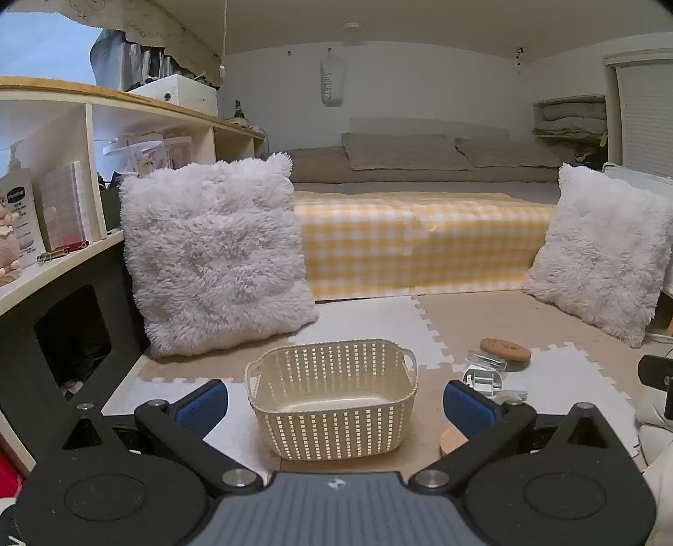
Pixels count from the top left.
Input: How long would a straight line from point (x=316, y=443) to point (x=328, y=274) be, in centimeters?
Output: 47.4
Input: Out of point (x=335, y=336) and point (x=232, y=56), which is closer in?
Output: point (x=335, y=336)
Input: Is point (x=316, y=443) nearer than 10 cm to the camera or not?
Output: No.
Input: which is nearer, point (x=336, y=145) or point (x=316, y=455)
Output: point (x=316, y=455)
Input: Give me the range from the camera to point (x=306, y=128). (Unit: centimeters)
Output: 197.6
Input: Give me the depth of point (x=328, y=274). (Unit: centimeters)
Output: 76.4
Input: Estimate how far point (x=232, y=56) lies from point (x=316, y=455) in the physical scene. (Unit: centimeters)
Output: 233.1
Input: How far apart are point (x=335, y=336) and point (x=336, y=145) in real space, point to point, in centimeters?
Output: 167.9
